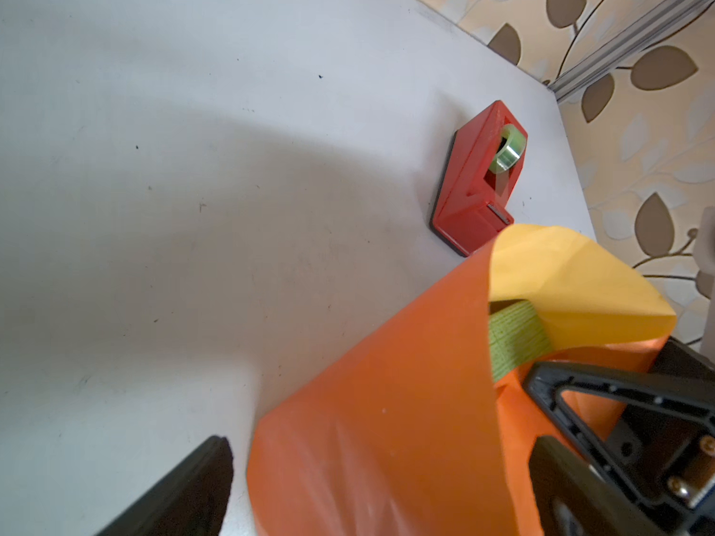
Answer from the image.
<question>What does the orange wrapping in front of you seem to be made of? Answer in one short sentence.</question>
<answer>It seems to be made of paper.</answer>
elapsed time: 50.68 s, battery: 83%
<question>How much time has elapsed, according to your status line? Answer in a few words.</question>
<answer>50.68 s</answer>
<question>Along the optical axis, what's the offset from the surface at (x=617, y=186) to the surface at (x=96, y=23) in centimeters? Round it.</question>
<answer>Approximately -38 cm.</answer>
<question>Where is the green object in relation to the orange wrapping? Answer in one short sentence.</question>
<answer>The green object is inside the orange wrapping.</answer>
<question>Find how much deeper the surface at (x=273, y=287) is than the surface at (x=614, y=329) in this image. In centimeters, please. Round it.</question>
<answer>My estimate is 8 cm.</answer>
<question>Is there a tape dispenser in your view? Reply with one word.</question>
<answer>Yes</answer>
